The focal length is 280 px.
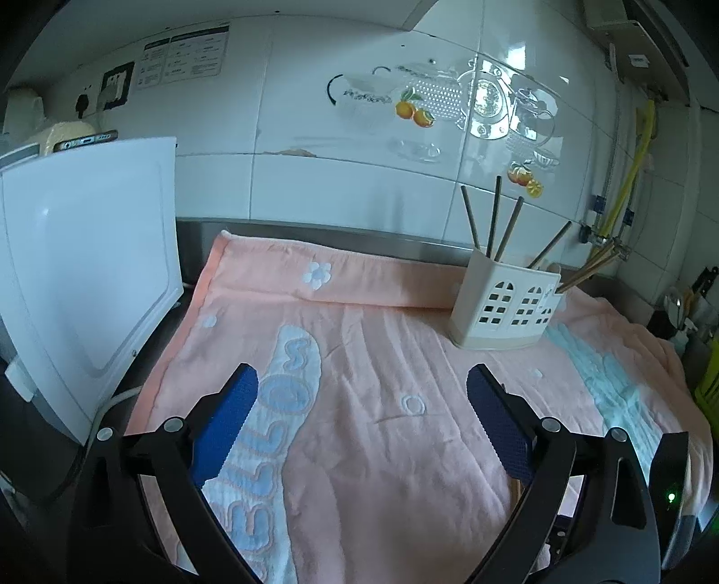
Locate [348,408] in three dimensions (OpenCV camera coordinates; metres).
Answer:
(-0.014, 0.122, 0.269)

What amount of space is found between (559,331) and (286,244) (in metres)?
0.567

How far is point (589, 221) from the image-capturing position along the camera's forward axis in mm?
483

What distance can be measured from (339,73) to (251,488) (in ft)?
1.676

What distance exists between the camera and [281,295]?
425 mm

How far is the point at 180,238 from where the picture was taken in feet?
1.260

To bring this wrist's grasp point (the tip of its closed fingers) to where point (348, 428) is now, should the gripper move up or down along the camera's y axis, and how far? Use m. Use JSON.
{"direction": "down", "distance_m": 0.100}

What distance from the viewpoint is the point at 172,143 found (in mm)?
257

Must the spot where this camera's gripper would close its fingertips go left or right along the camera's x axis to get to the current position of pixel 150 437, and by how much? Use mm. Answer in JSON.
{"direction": "left", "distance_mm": 62}

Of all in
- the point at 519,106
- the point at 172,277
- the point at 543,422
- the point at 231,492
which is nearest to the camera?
the point at 543,422

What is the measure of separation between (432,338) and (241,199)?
368 mm

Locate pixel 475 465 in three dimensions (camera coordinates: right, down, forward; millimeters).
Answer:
(112, 173, 218)

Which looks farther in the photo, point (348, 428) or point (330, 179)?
point (330, 179)

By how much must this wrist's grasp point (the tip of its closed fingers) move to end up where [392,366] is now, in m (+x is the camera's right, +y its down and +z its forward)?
(0.038, 0.060, 0.207)

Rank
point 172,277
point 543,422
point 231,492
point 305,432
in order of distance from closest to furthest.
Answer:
1. point 543,422
2. point 231,492
3. point 305,432
4. point 172,277

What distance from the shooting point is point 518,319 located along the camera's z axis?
14.90 inches

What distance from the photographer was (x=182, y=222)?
1.236ft

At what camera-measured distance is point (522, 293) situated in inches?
13.91

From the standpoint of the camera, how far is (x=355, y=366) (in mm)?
326

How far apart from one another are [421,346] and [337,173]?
0.939 ft

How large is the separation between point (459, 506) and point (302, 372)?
222mm

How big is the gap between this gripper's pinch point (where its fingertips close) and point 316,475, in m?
0.144

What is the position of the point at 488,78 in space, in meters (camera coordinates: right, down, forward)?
(0.215, -0.363, 0.332)

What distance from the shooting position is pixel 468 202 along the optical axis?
0.351 meters

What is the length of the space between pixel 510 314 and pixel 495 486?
0.252 metres

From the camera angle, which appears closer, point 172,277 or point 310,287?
point 172,277

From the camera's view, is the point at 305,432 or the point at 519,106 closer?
the point at 305,432
